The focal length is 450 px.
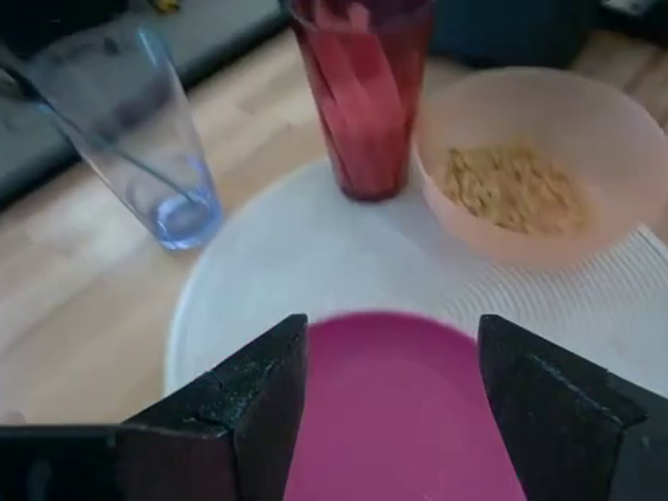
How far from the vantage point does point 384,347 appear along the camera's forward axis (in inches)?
11.58

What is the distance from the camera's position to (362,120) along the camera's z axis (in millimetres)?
306

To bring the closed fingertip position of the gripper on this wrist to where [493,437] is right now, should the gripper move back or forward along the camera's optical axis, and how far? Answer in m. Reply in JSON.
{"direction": "forward", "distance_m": 0.147}

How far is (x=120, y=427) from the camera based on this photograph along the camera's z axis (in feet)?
0.118

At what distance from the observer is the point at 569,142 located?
1.194 ft

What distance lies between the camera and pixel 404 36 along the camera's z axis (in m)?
0.263

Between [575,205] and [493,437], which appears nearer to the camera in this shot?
[493,437]

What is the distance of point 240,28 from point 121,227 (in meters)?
0.294

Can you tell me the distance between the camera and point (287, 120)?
460 millimetres

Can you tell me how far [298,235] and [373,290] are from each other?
0.080 metres

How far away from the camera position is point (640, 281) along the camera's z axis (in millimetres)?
311

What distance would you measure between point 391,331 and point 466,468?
3.56 inches

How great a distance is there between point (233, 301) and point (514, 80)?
0.286m

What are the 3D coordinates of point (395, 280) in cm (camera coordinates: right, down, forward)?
(4.6, 2.2, 33.5)

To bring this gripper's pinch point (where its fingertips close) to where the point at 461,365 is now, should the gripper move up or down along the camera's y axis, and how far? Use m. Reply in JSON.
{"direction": "down", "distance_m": 0.051}

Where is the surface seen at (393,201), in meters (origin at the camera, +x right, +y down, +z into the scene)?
(0.050, -0.042, 0.380)

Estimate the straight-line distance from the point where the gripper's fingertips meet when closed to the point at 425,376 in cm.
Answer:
19.1

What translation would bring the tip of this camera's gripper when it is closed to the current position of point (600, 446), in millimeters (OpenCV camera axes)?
(22, 7, -49)

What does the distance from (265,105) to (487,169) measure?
24.4 centimetres

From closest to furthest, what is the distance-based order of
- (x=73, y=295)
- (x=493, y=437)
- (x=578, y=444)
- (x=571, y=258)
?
(x=578, y=444) → (x=493, y=437) → (x=571, y=258) → (x=73, y=295)

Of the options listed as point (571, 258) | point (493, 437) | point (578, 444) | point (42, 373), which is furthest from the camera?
point (42, 373)

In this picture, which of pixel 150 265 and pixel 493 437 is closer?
pixel 493 437

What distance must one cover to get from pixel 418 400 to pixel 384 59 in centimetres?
21.0

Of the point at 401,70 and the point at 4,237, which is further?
the point at 4,237

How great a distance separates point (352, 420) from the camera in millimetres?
276

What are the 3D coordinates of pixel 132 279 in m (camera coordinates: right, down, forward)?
(-0.160, 0.023, 0.365)

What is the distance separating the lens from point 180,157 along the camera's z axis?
12.54 inches
